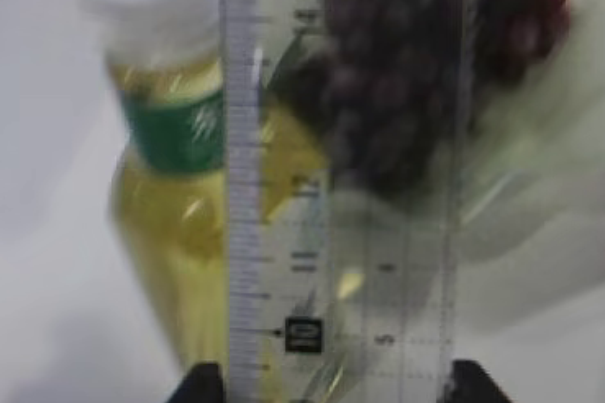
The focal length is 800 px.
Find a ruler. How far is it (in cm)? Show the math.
Location: (343, 276)
Endpoints: (228, 261), (454, 261)
Span in pixels = 454 - 228 = 226 px
Actual span: about 3.0 cm
Depth = focal length * actual span / span in pixels = 800 * 3.0 / 226 = 10.6 cm
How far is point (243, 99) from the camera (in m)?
0.102
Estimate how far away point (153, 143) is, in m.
0.223
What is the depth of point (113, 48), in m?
0.203
